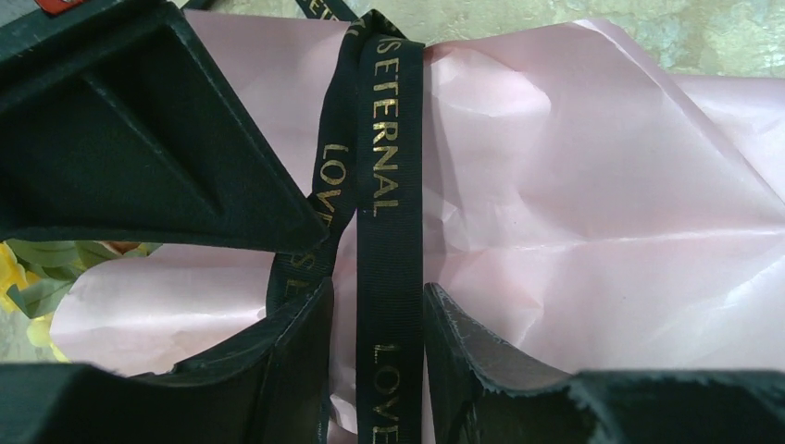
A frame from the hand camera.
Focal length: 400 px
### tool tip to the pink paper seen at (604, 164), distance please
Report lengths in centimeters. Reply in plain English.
The pink paper seen at (604, 164) is 9.3 centimetres away.

